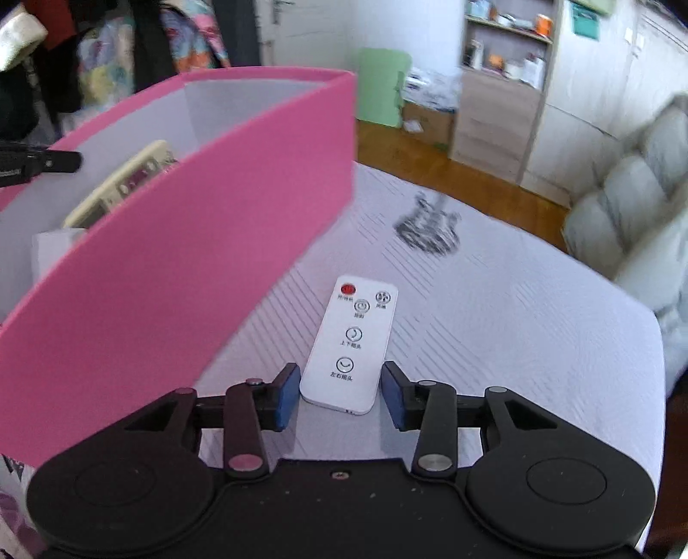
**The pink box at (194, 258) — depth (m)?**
0.129 meters or so.

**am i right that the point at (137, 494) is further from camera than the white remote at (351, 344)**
no

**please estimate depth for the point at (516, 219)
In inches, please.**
I'd say 54.4 inches.

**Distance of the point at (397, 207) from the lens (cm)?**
Approximately 25.6 centimeters.

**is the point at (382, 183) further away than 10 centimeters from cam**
yes

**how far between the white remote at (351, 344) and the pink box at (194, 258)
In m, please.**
Straight line: 0.094 meters.

